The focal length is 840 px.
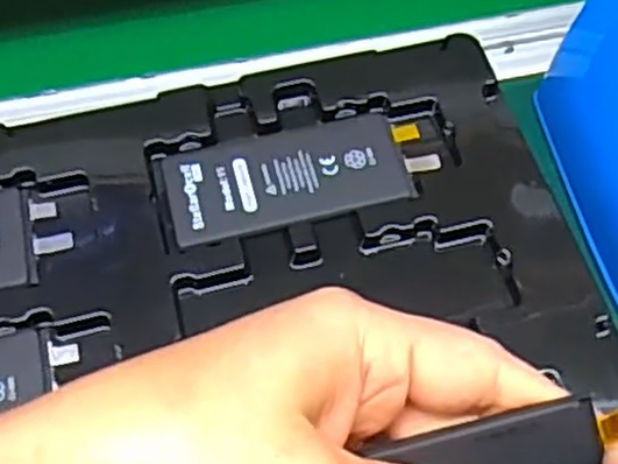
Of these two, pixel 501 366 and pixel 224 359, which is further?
pixel 501 366

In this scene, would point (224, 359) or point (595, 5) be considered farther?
point (595, 5)

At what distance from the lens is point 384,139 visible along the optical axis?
1.158 feet

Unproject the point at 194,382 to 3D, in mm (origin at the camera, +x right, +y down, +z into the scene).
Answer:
(-25, 33, 187)

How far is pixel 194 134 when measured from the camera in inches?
13.71

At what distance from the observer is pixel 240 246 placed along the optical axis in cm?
32.6

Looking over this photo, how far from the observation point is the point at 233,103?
36.2 centimetres

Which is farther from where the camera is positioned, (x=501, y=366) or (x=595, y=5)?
(x=595, y=5)

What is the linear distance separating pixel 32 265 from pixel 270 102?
11.7cm

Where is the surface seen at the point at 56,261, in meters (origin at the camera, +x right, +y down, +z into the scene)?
(-0.097, 0.011, 0.326)

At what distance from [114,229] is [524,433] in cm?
18.1

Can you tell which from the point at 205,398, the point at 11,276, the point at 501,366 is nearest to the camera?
the point at 205,398

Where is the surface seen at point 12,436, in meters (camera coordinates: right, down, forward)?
(-0.063, 0.043, 0.183)

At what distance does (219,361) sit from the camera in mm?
191

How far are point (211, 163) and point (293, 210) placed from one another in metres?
0.04

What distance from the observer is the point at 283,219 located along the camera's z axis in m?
0.33

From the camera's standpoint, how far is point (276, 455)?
181mm

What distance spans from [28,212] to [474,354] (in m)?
0.20

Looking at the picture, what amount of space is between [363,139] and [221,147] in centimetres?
5.9

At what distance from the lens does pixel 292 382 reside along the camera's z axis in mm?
189

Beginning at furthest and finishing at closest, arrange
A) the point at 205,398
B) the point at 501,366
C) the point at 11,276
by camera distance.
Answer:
the point at 11,276
the point at 501,366
the point at 205,398

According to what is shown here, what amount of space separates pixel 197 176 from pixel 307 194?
4.5 cm

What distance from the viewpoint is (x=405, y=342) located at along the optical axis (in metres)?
0.21
